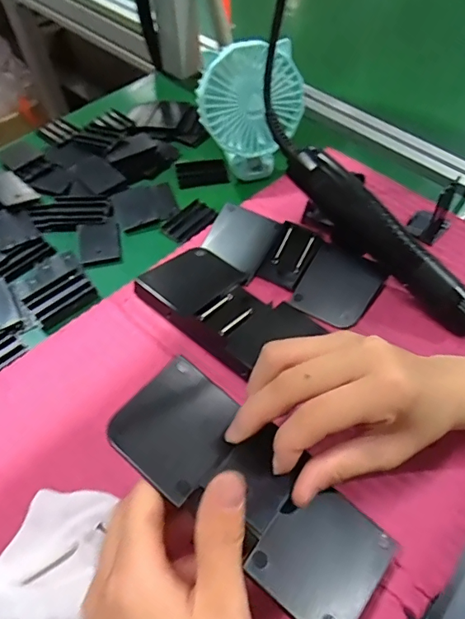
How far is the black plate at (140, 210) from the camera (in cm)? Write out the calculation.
Edge pixels: (113, 215), (174, 196)
Physical size ≈ 6.6 cm
Apparent size = √((174 - 113)² + (215 - 196)²) = 64 px
Focal length ≈ 480 px
Depth = focal length × physical size / apparent size = 480 × 6.6 / 64 = 49.5 cm
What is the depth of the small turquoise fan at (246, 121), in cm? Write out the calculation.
Edge pixels: (250, 40), (250, 181)
Physical size ≈ 13.8 cm
Apparent size = 181 - 40 = 141 px
Depth = focal length × physical size / apparent size = 480 × 13.8 / 141 = 47.0 cm
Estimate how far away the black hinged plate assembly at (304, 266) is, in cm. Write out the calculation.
Edge pixels: (213, 222), (370, 304)
Physical size ≈ 15.8 cm
Apparent size = √((370 - 213)² + (304 - 222)²) = 177 px
Depth = focal length × physical size / apparent size = 480 × 15.8 / 177 = 42.8 cm
